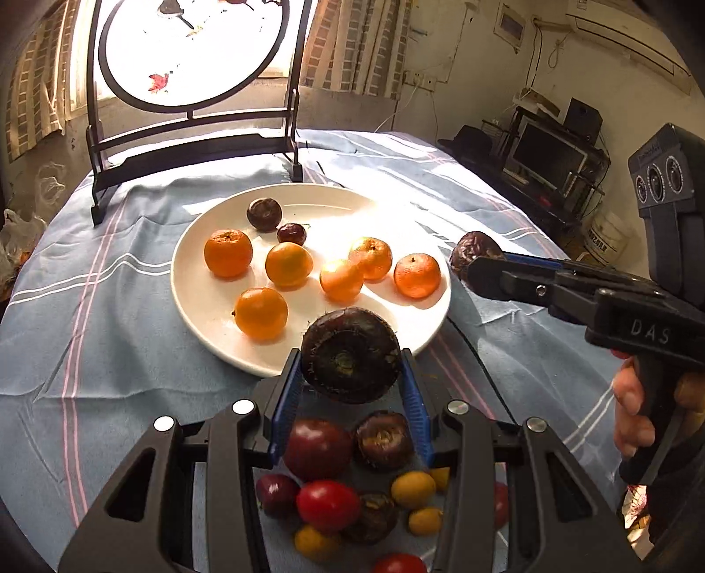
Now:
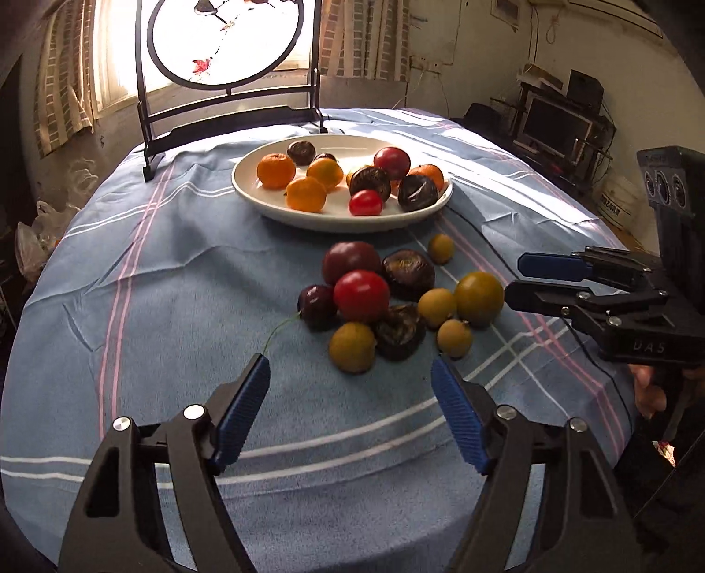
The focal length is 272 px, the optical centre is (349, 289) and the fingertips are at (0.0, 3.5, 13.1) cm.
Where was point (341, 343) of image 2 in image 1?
[307, 545]
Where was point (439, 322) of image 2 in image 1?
[413, 507]
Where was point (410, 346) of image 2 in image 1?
[380, 539]
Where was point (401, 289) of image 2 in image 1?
[375, 469]
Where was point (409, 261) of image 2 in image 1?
[387, 434]
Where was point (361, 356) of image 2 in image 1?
[329, 556]
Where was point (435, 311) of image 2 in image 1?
[411, 499]
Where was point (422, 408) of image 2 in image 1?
out of view
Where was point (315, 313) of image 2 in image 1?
[277, 507]
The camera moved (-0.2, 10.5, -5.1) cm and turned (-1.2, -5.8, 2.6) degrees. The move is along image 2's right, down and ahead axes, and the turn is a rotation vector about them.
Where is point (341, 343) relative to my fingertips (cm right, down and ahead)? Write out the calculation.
Same point in image 1: (307, 545)
Lens distortion: too large to triangulate
Depth by eye ≈ 14.8 cm
Right of the camera = (x - centre x) * depth / focal length = (341 - 349) * 14.8 / 272 = -0.4 cm
Down from the camera = (y - centre y) * depth / focal length = (343 - 289) * 14.8 / 272 = 2.9 cm
Offset = (right, down, depth) - fingertips = (-0.4, 2.9, 14.8) - (0.0, 3.5, 13.1) = (-0.4, -0.6, 1.7) cm
Between the fingers? no
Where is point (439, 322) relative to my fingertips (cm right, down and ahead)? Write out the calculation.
Same point in image 1: (413, 507)
Lens distortion: too large to triangulate
Depth by eye ≈ 17.1 cm
Right of the camera ≈ 5.9 cm
Down from the camera ≈ 2.2 cm
Offset = (right, down, depth) - fingertips = (5.9, 2.2, 17.1) - (0.0, 3.5, 13.1) = (5.9, -1.3, 4.0) cm
Between the fingers? no
